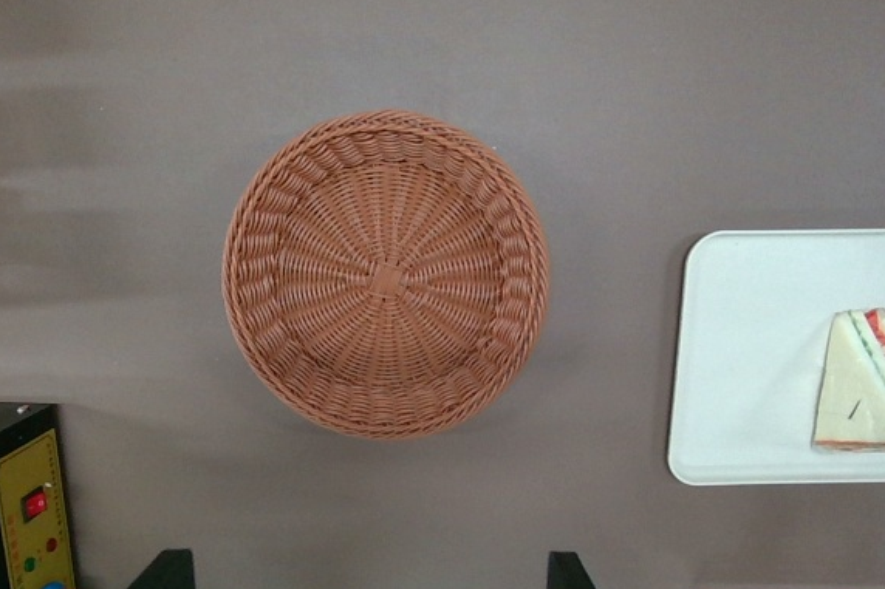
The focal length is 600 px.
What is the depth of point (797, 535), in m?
0.663
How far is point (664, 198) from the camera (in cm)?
57.4
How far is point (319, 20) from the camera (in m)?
0.536
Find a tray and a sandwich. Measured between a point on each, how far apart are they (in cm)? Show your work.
Tray: at (740, 360), depth ≈ 61.2 cm
Sandwich: at (856, 384), depth ≈ 57.4 cm
Gap across the image ≈ 9.5 cm
Depth gap = 61.2 − 57.4 = 3.8 cm
Total distance = √(gap across the image² + depth gap²) = √(9.5² + 3.8²) = 10.2 cm
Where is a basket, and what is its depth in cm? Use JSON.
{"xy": [386, 275], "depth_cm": 57.4}
